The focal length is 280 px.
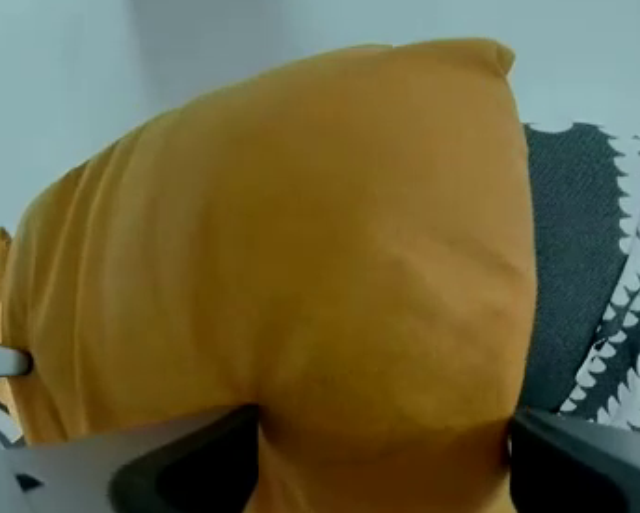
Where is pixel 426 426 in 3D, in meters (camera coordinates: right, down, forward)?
(0.032, 0.054, 0.075)

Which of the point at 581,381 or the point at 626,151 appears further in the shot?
the point at 581,381

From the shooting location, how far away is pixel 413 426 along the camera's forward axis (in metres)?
0.076

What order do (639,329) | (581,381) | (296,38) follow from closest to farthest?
(639,329) < (581,381) < (296,38)

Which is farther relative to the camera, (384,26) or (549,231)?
(384,26)

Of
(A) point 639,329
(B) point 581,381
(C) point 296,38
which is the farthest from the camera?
(C) point 296,38

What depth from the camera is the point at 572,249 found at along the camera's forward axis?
17.2cm

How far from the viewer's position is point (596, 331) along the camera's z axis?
16.7 cm

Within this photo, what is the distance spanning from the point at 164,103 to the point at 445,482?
42.2cm

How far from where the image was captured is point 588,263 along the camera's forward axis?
0.167 meters

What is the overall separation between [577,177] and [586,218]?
0.115ft

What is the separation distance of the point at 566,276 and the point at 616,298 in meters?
0.056

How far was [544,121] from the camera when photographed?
193mm

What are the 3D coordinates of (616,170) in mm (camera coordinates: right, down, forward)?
(242, -82, 152)

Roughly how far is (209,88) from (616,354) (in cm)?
48.2

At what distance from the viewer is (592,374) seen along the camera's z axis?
0.166 meters

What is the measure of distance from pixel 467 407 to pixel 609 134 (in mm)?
272

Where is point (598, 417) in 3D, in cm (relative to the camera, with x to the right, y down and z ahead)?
(24.3, 14.4, 15.0)

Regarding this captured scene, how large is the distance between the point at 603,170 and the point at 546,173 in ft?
0.185

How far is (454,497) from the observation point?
0.073 metres

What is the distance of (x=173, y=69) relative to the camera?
29.0 centimetres

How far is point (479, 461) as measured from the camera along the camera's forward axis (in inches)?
2.88

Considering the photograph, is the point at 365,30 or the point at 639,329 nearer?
the point at 639,329
